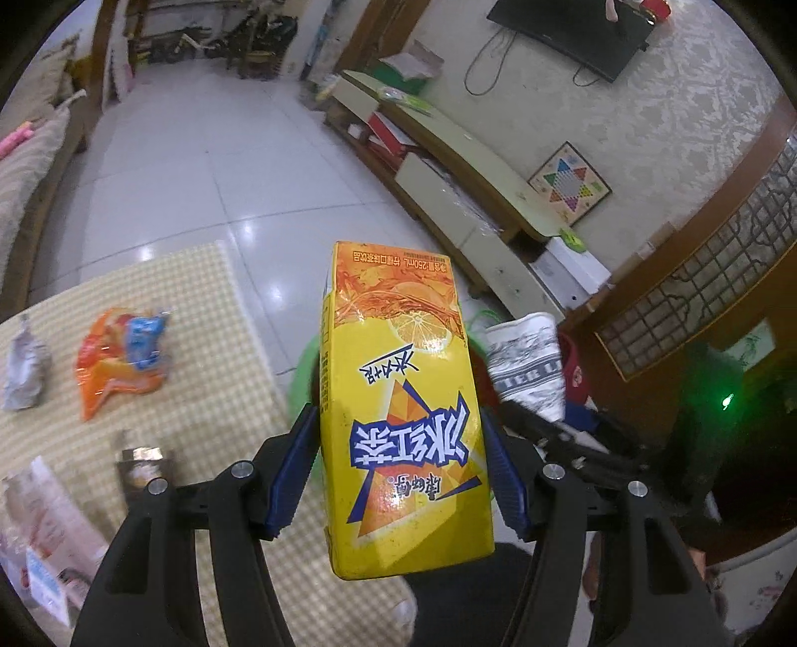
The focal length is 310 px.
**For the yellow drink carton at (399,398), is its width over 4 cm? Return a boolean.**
True

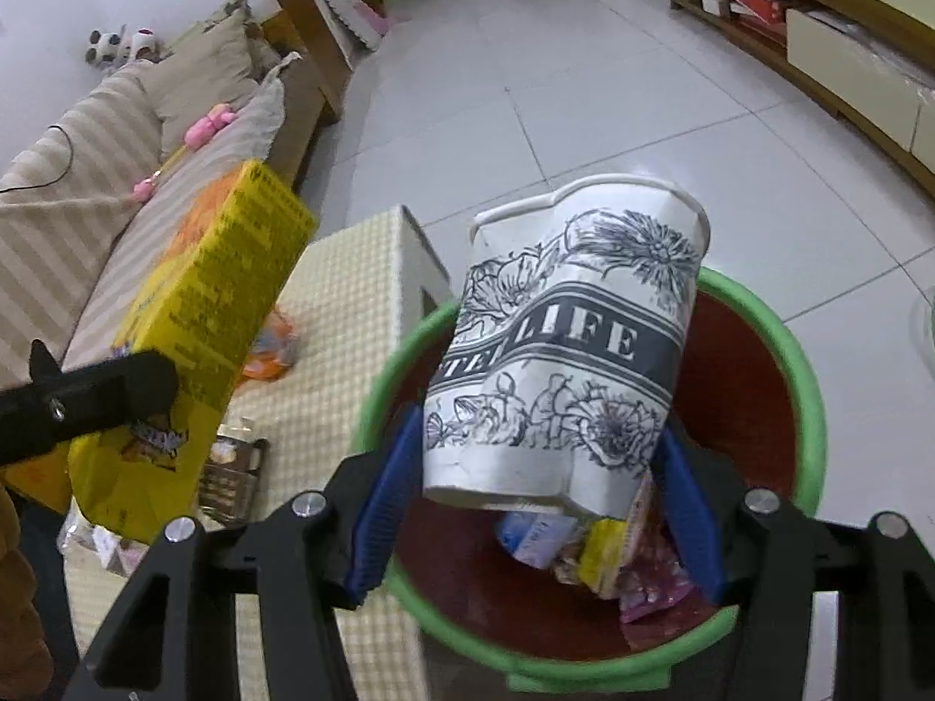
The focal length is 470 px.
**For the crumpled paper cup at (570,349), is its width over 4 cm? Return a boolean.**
True

